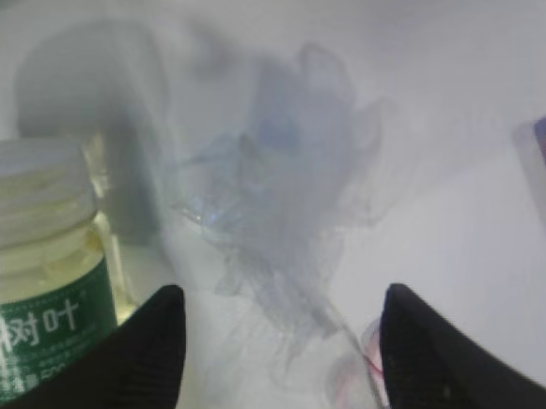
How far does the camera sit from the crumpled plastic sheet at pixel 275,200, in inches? 6.2 in or so.
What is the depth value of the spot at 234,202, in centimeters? About 15.6 cm.
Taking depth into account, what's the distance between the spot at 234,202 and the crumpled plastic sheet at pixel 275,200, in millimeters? Approximately 14 mm.
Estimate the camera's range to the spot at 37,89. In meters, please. Depth: 0.141 m.
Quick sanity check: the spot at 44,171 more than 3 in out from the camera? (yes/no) Yes
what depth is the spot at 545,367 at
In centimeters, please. The camera is 18.7 cm from the spot at 545,367.
